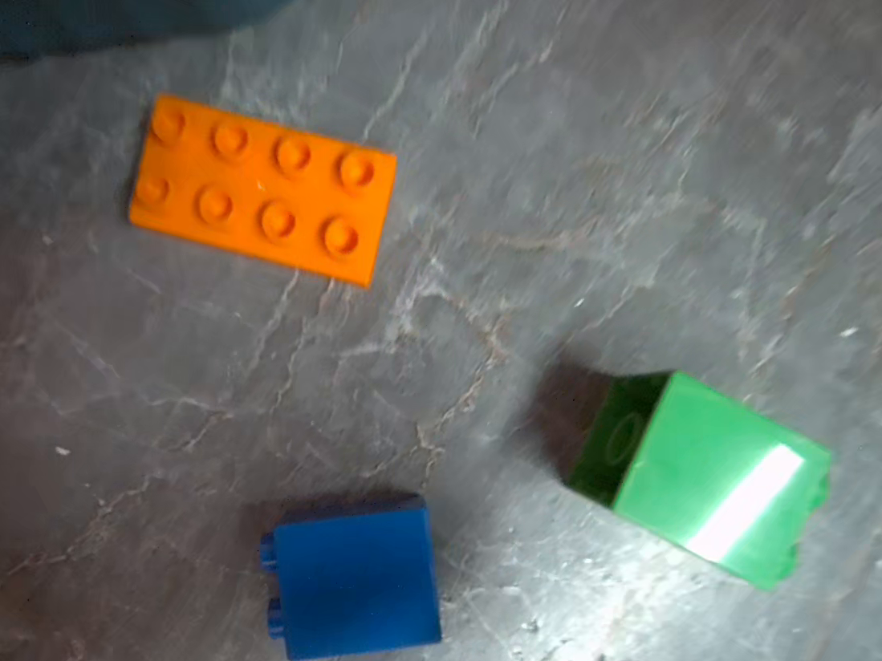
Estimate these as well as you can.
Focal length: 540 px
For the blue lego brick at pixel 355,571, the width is 3.8 cm.
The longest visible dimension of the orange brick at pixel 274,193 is 6.3 cm.
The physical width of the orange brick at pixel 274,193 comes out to 3.2 cm.
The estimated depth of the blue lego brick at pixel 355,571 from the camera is 13.2 cm.
